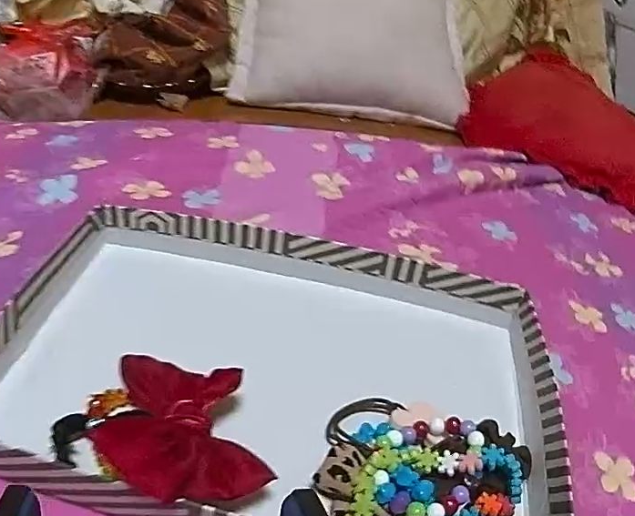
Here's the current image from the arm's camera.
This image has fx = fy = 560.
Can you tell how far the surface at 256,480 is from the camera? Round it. Around 24 cm
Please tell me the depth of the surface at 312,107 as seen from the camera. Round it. Around 89 cm
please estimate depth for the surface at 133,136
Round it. Around 64 cm
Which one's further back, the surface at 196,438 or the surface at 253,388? The surface at 253,388
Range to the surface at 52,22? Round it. Around 86 cm
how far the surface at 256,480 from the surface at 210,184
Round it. Around 36 cm
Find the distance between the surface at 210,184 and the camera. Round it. Around 55 cm
